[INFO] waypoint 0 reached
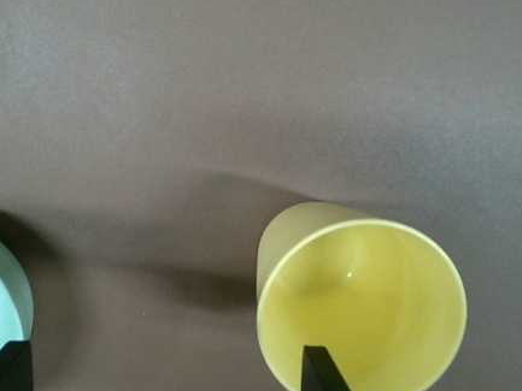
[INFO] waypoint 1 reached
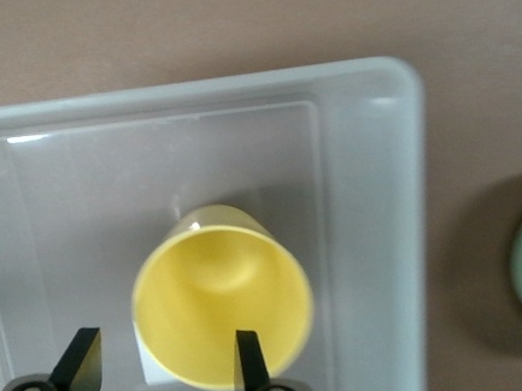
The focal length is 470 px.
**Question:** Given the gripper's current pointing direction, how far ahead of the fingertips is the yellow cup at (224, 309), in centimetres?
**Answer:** Estimated 10.8 centimeters.

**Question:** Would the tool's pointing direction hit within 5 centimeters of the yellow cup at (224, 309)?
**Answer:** Yes.

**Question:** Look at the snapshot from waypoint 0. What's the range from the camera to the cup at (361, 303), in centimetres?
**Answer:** Somewhere near 23.3 centimeters.

